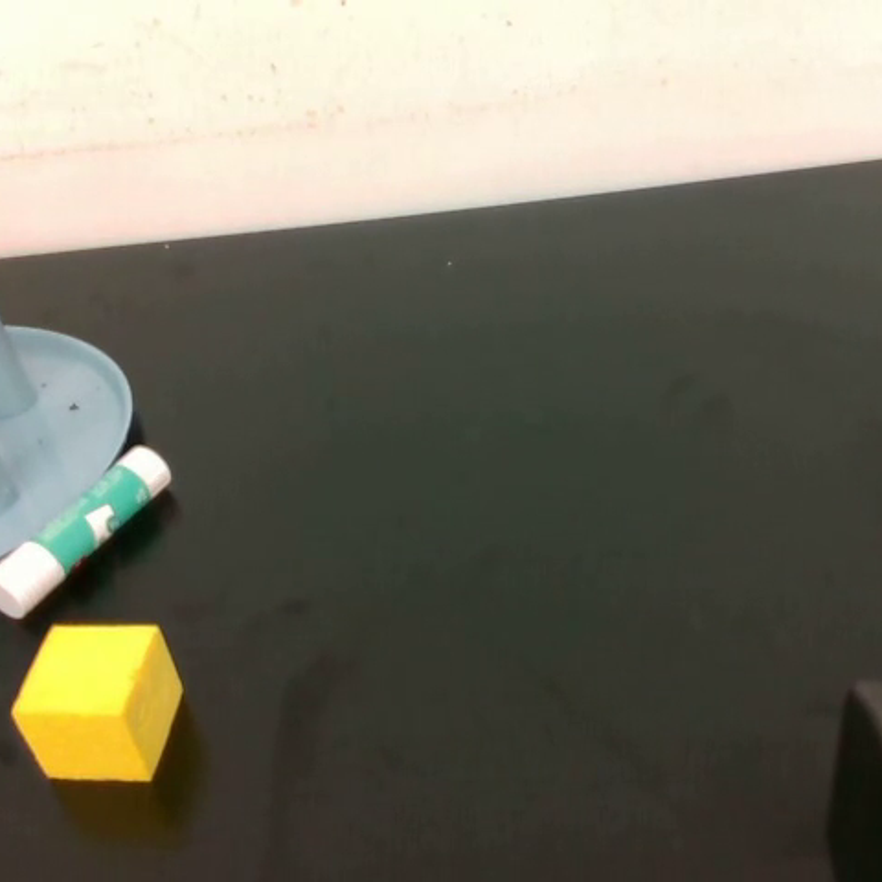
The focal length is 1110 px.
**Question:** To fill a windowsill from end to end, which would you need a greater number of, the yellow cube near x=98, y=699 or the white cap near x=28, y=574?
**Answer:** The white cap.

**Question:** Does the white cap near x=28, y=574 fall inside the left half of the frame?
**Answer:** Yes.

